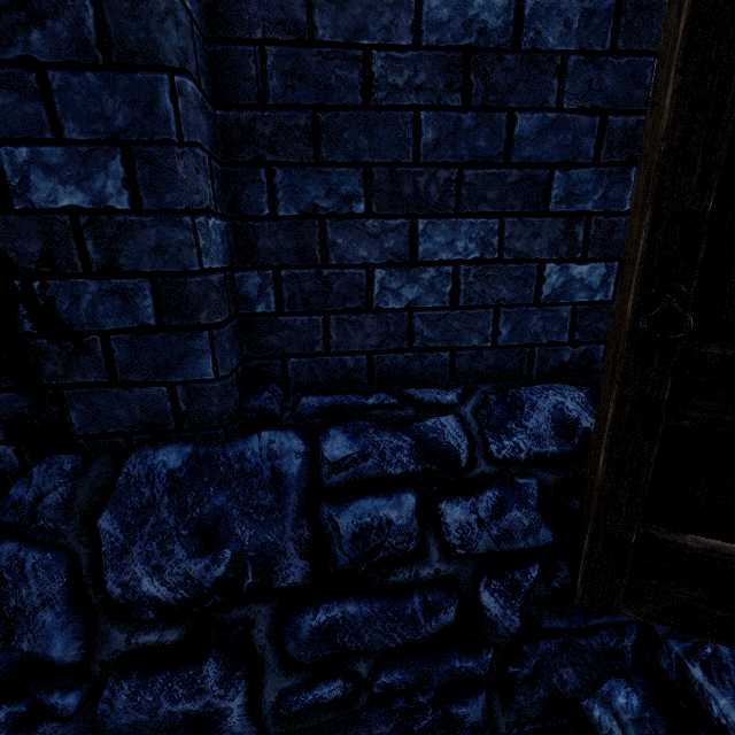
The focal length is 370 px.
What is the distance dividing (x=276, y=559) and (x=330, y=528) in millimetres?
195

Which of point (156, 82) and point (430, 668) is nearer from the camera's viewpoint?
point (156, 82)

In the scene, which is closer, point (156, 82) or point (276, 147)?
point (156, 82)

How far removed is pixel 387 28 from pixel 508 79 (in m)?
0.48

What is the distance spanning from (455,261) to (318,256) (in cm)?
57

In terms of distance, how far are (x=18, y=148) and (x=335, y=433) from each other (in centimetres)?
130

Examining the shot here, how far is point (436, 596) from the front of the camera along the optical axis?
1.26 meters

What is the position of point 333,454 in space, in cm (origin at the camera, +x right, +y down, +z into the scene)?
(-12, 32, 135)

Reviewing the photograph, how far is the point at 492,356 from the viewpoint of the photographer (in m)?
1.70

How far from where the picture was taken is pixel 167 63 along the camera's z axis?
104cm

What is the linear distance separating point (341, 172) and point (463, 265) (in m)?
0.62

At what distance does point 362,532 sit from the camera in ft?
4.10

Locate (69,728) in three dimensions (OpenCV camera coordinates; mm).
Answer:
(-900, 1090, 1109)

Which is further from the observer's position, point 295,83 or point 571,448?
point 571,448

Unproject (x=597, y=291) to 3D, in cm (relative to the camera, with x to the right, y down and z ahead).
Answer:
(104, -34, 166)

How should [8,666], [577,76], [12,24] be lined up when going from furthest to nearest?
[577,76] > [8,666] > [12,24]

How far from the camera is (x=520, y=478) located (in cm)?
141

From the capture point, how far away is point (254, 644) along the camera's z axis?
1.18m

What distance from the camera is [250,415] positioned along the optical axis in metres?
1.47

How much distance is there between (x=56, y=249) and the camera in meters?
1.14

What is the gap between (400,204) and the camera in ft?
4.83

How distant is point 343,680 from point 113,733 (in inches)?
27.8

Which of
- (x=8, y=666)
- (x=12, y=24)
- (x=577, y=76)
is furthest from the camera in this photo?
(x=577, y=76)
